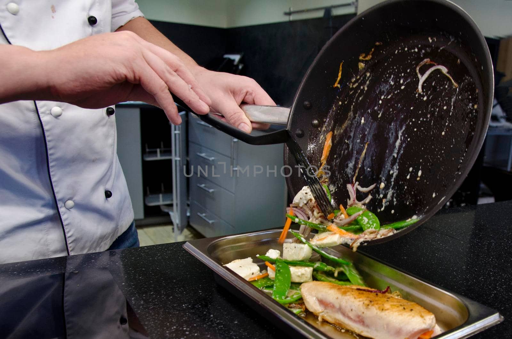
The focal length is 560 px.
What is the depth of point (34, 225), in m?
0.777
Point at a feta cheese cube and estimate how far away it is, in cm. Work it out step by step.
Position in the image: (296, 274)
Edges: (268, 273), (312, 274)
Size in pixels = √((312 − 268)² + (274 − 273)²) = 44 px
True size ≈ 5.8 cm
Depth = focal length × true size ÷ size in pixels = 560 × 5.8 ÷ 44 = 73.8 cm
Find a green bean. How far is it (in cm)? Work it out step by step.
Position in the image: (301, 263)
Edges: (257, 256), (334, 268)
Size in pixels = √((334 − 257)² + (268 − 256)²) = 78 px
True size ≈ 10.3 cm
Depth = focal length × true size ÷ size in pixels = 560 × 10.3 ÷ 78 = 73.9 cm
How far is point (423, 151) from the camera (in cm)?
70.7
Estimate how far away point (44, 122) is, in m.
0.767
